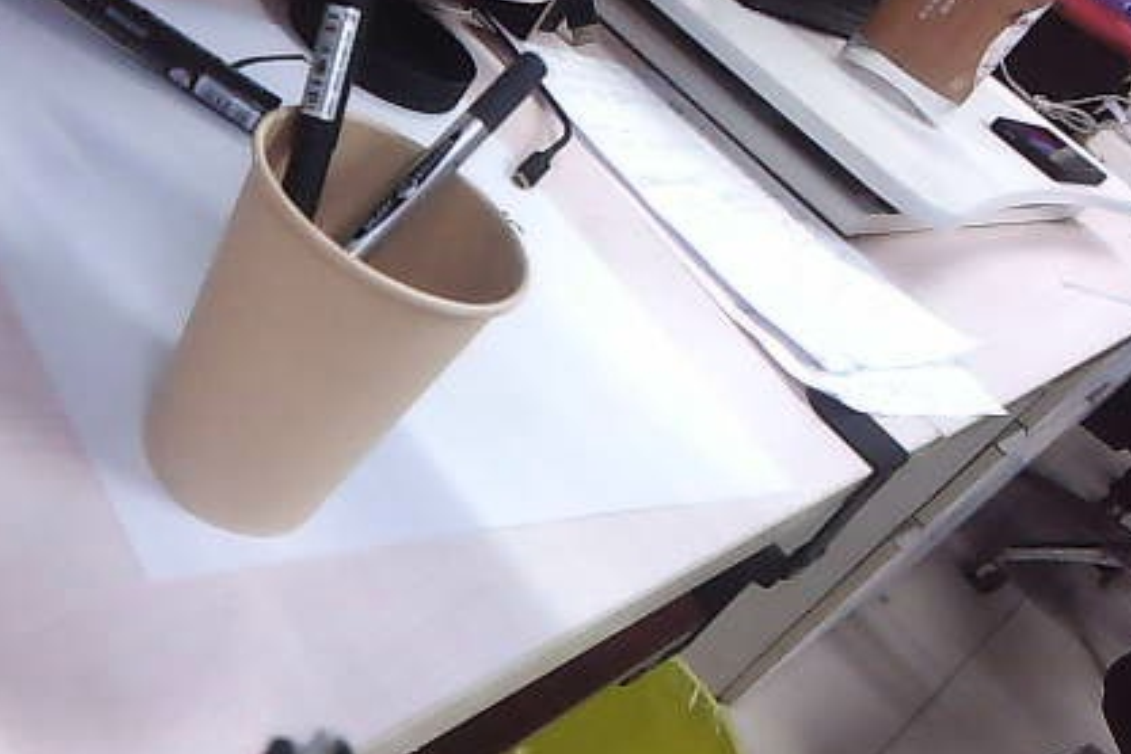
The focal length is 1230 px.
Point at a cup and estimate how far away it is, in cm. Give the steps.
Position in the image: (313, 345)
Edge pixels: (200, 288), (433, 379)
Size in the image = sqrt((433 - 200)^2 + (379 - 288)^2) = 250 px
Physical size ≈ 5.9 cm
Distance from the camera = focal length * physical size / size in the image = 1230 * 5.9 / 250 = 29.0 cm
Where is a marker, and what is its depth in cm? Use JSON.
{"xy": [524, 74], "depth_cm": 31.8}
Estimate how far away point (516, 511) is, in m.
0.390
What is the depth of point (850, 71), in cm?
97.5
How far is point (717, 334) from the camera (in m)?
0.585
